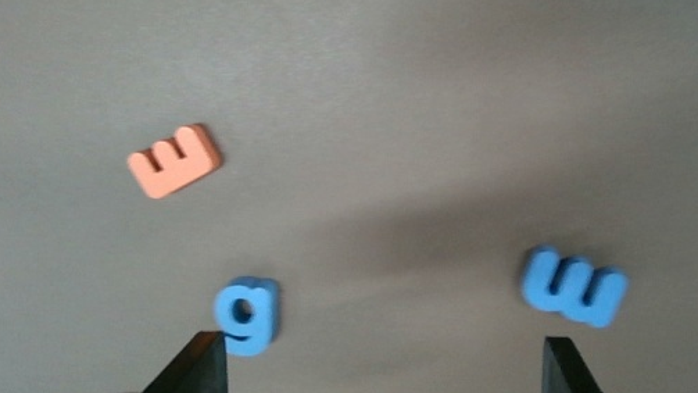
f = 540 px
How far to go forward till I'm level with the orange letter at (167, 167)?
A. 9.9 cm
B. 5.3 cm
B. 5.3 cm
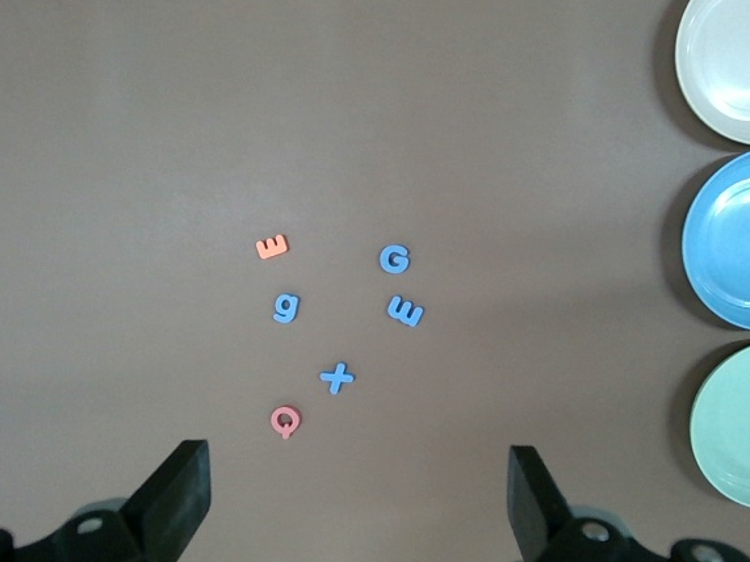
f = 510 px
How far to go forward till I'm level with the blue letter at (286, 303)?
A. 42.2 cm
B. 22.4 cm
A. 42.2 cm
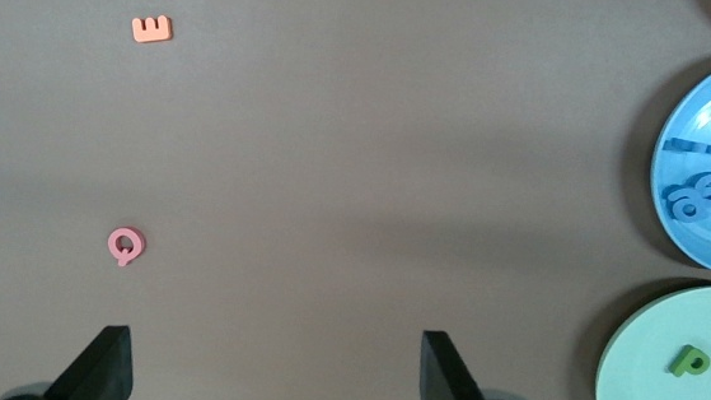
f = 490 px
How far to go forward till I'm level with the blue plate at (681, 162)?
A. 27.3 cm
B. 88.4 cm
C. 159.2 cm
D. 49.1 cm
A. 27.3 cm
